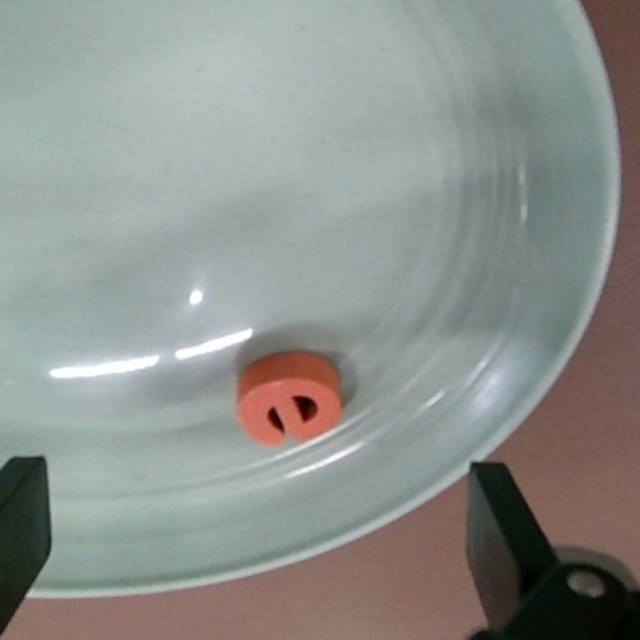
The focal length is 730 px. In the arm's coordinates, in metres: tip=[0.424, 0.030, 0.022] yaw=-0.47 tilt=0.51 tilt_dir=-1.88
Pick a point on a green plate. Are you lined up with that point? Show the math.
Green plate: pixel (46, 6)
Going straight down, the gripper lands at: (262, 420)
Error right in the picture ≈ -0.030 m
Error up in the picture ≈ 0.104 m
Picture right, in the arm's axes = (cos(yaw), sin(yaw)) = (cos(-0.47), sin(-0.47)) = (0.892, -0.453)
Picture up, in the arm's axes = (-sin(yaw), cos(yaw)) = (0.453, 0.892)
Move = error right × picture right + error up × picture up = -0.030 × (0.892, -0.453) + 0.104 × (0.453, 0.892) = (0.020, 0.106) m
Goal = tip + move = (0.424, 0.030) + (0.020, 0.106) = (0.444, 0.136) m
Distance to move = √(0.020² + 0.106²) = 0.108 m
Lined up (within 0.02 m)? 0.108 ≥ 0.02, so no
